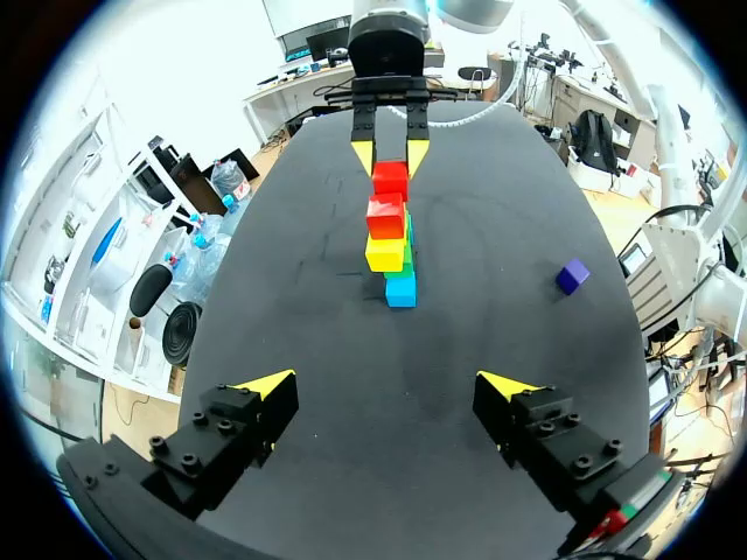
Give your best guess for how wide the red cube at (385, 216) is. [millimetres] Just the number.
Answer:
31
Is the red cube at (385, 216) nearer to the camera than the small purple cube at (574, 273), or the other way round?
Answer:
red cube
